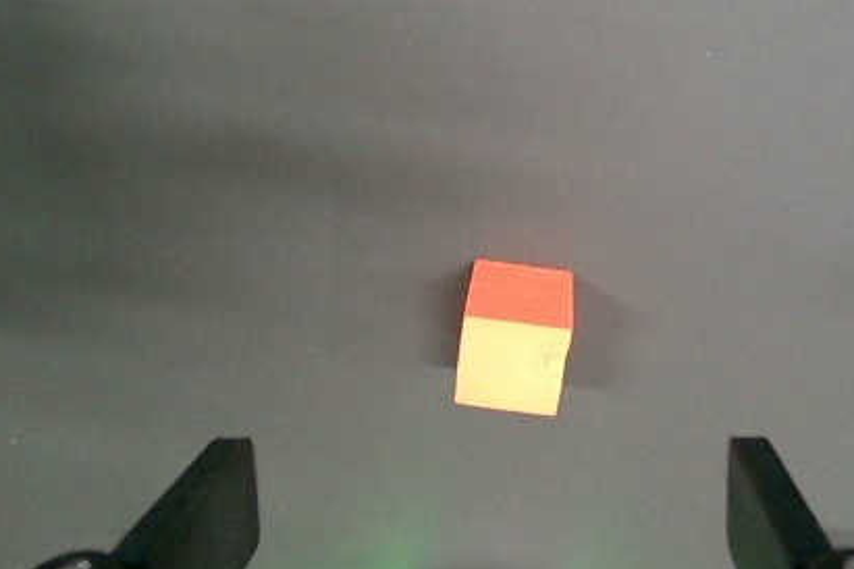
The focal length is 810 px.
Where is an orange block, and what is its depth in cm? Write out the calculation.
Location: (520, 304)
Opposite edges: (505, 411), (526, 267)
Size in the image = sqrt((526 - 505)^2 + (411 - 267)^2) = 146 px
Actual size: about 8.4 cm
Distance = focal length * actual size / size in the image = 810 * 8.4 / 146 = 46.6 cm
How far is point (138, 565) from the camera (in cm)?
11.6
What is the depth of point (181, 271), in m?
0.505
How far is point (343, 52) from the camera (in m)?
0.440
